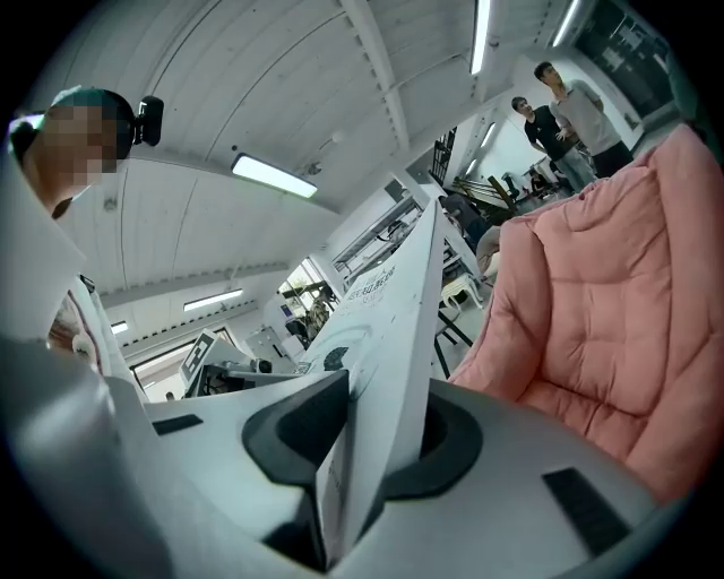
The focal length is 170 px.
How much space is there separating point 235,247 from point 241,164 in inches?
67.41

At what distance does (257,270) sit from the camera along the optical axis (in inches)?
131.14

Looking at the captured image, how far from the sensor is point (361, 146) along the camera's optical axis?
2.251 metres

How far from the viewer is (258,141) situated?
1.277 m

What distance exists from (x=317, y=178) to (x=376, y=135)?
1.168m

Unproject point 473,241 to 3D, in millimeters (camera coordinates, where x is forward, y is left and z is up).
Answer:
(2709, -1941, 822)

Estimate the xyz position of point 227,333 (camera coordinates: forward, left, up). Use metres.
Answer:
(3.753, 3.626, -1.213)

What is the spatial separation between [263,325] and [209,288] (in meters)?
2.052

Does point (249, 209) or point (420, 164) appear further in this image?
point (420, 164)

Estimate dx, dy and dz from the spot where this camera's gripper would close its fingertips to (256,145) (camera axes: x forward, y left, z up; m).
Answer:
(1.190, 1.125, 1.537)

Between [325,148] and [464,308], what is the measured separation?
9.538ft

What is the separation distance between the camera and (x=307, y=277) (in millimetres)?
4912

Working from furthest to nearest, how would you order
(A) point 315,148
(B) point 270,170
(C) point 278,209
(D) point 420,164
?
1. (D) point 420,164
2. (C) point 278,209
3. (A) point 315,148
4. (B) point 270,170

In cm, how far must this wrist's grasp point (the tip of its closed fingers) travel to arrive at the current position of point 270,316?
544.2

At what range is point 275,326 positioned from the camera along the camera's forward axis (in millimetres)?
4629

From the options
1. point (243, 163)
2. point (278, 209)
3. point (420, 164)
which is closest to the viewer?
point (243, 163)

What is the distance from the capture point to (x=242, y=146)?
120.3 centimetres

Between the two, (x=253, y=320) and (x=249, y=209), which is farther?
(x=253, y=320)

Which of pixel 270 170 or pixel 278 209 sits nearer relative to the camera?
pixel 270 170

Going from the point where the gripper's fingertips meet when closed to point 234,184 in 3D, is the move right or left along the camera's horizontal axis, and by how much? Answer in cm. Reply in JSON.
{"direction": "left", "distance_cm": 148.6}

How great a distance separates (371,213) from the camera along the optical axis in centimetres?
463.2

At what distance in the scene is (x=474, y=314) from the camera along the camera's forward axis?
1.831 metres

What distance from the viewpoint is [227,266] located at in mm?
2635

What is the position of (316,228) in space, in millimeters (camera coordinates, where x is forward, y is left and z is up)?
(3698, 1103, 1329)

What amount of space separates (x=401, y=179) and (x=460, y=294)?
2.320m

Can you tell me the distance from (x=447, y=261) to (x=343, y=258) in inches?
75.48

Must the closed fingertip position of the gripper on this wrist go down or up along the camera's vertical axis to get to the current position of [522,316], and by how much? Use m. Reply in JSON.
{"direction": "down", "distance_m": 0.030}
